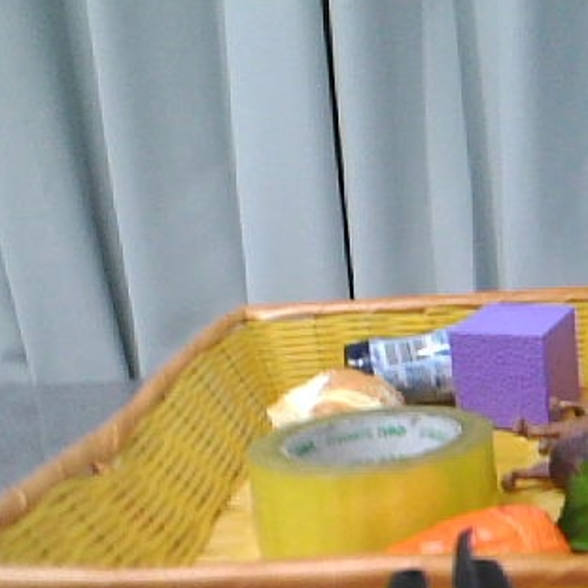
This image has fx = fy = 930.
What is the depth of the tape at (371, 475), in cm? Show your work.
Actual size ≈ 10.3 cm
Opposite edges: (253, 498), (494, 463)
Apparent size = √((494 − 253)² + (498 − 463)²) = 244 px
Depth = focal length × actual size / apparent size = 930 × 10.3 / 244 = 39.3 cm
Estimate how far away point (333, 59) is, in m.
0.728
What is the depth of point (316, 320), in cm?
63.2
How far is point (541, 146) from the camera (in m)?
0.728
